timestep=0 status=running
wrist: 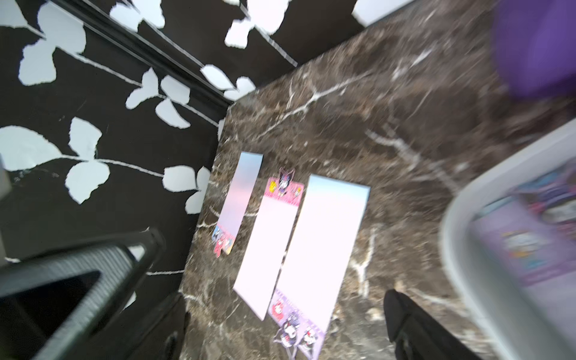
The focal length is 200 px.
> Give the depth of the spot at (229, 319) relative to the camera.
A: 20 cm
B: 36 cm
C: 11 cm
B
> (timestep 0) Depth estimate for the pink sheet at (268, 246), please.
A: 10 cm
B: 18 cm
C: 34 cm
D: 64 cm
C
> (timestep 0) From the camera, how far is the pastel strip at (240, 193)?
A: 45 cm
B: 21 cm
A
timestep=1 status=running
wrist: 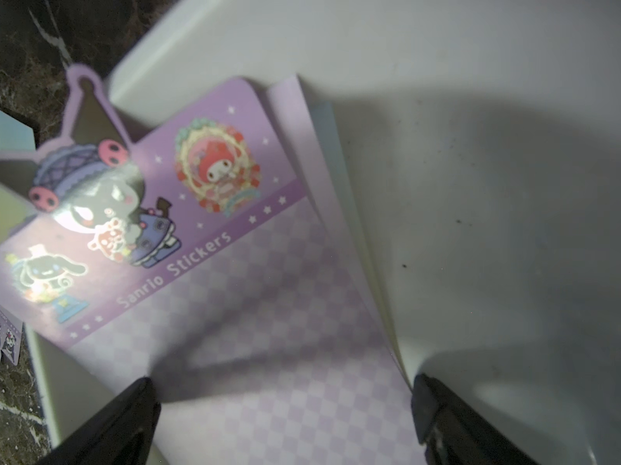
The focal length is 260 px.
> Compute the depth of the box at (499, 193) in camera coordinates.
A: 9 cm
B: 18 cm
A
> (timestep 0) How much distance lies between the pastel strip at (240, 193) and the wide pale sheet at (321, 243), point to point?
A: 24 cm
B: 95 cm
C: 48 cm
A
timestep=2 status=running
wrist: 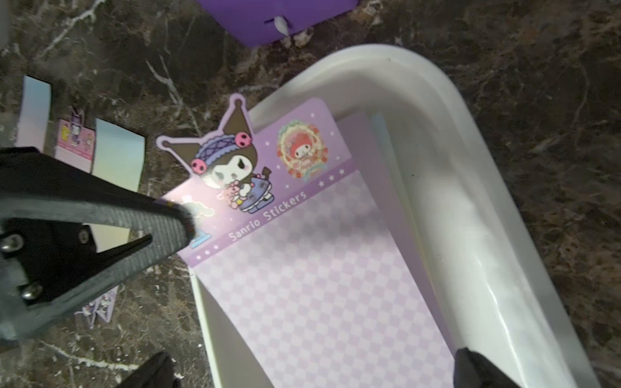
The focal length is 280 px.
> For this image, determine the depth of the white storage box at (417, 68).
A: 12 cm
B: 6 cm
A
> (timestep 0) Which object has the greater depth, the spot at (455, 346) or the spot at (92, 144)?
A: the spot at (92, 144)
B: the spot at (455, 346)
A
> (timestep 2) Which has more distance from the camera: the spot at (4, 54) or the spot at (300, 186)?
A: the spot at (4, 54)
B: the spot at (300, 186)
A
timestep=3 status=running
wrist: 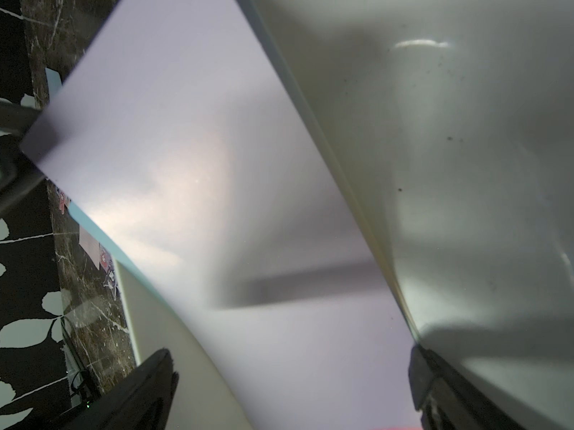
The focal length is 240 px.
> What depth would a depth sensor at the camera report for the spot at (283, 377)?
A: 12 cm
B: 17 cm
A
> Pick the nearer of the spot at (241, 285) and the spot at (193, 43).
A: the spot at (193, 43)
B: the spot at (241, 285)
A
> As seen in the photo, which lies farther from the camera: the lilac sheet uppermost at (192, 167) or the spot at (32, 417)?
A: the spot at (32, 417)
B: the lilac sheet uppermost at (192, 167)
A
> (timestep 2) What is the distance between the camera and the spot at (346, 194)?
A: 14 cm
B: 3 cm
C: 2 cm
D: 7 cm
A
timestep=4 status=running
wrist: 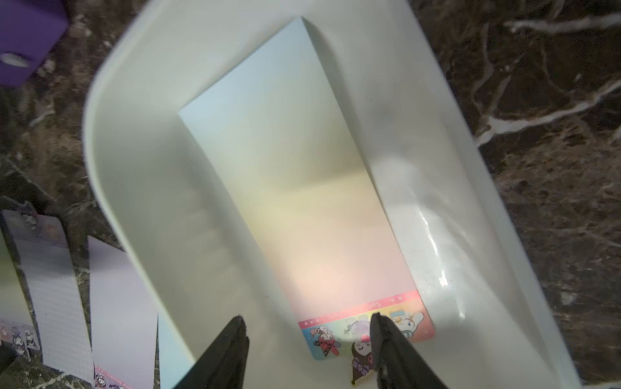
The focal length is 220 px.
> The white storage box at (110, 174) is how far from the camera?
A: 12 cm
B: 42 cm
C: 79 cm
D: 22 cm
A
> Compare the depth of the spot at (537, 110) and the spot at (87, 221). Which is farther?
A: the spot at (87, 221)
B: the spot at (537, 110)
A
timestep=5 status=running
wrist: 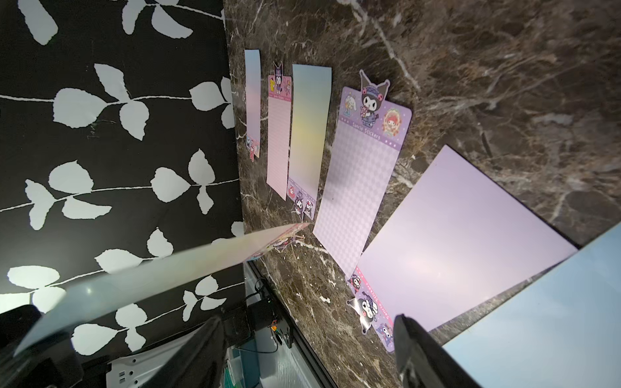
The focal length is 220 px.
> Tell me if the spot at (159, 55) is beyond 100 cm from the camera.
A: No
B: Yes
A
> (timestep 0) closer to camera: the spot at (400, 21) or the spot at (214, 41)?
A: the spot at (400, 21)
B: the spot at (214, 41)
A
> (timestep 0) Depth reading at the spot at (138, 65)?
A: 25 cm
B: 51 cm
B
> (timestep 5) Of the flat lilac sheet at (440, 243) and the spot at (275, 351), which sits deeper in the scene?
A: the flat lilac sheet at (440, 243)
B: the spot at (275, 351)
B
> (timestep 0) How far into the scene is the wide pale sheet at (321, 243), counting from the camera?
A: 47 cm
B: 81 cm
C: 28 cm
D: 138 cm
C
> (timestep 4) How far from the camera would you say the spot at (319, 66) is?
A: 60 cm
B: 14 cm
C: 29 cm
B
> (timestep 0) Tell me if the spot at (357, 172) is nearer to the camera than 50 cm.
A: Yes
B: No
A
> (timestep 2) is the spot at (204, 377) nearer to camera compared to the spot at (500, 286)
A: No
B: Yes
A
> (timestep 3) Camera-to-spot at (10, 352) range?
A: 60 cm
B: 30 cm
A
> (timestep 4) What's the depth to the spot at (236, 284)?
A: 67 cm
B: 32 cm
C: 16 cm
C
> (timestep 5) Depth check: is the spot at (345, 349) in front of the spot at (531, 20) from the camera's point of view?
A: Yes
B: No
B
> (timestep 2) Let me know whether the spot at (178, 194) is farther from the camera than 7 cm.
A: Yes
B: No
A
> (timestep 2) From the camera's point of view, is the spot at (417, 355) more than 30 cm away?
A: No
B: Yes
A
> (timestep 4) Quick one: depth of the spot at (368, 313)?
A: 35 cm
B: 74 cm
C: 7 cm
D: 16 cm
D
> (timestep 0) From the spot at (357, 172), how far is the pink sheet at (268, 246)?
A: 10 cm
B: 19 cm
B
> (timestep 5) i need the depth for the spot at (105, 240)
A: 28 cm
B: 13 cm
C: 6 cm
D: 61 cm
D
